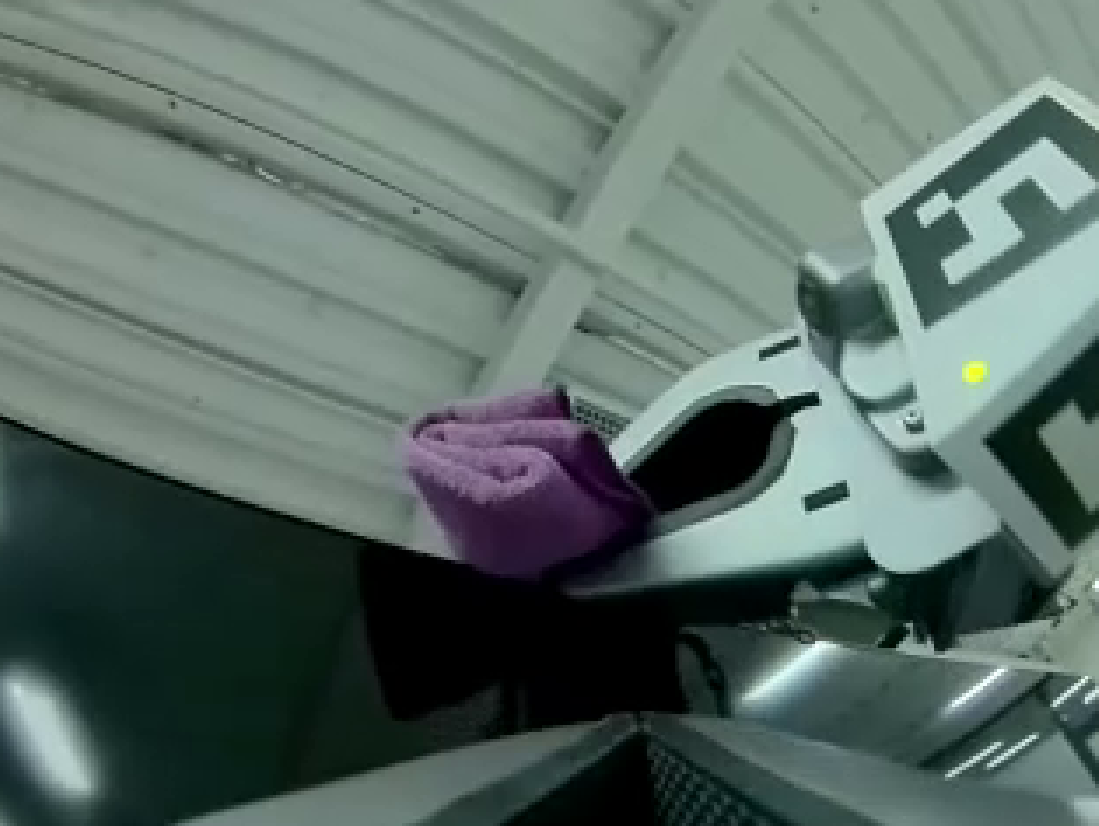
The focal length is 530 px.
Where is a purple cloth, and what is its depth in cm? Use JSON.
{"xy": [523, 484], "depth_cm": 12.7}
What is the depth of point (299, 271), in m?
1.09
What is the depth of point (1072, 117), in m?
0.08
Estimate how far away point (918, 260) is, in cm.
10.5
